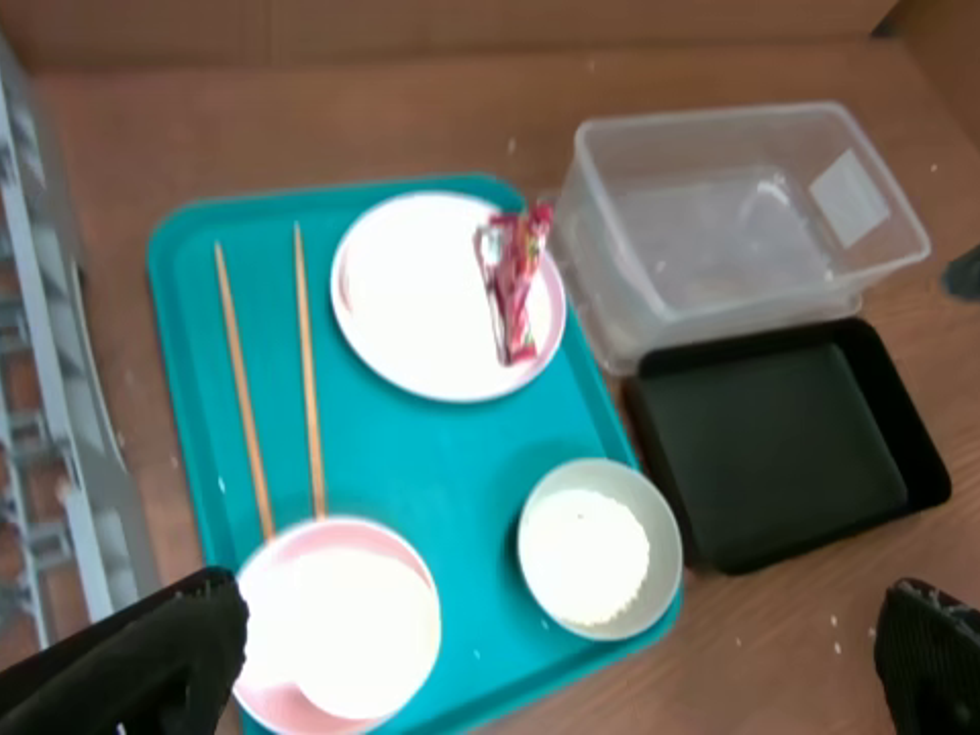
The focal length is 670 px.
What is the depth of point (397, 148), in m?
0.595
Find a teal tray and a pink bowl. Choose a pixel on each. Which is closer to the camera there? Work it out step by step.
Teal tray: pixel (435, 466), depth ≈ 48.3 cm
Pink bowl: pixel (278, 705), depth ≈ 35.7 cm
Compare the depths: 35.7 < 48.3
Closer to the camera: pink bowl
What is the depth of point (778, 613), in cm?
52.6
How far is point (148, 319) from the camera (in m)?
0.463
